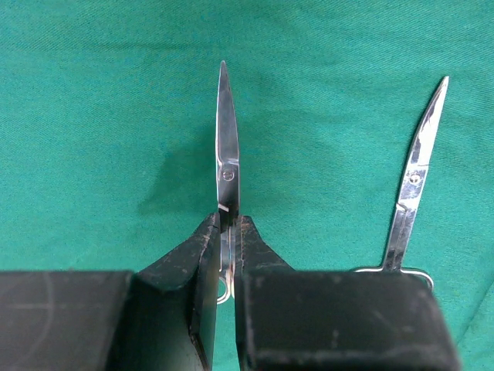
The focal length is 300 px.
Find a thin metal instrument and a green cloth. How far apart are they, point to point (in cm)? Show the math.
Thin metal instrument: at (227, 137), depth ~ 13.3 cm
Green cloth: at (109, 83), depth ~ 14.3 cm
Difference across the image ~ 6.3 cm
Depth difference = 14.3 - 13.3 = 1.0 cm
Total distance = sqrt(difference across the image**2 + depth difference**2) = sqrt(6.3**2 + 1.0**2) = 6.4 cm
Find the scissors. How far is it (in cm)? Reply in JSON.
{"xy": [415, 171], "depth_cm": 14.5}
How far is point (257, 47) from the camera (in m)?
0.13
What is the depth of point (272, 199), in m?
0.16
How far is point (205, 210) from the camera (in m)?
0.17
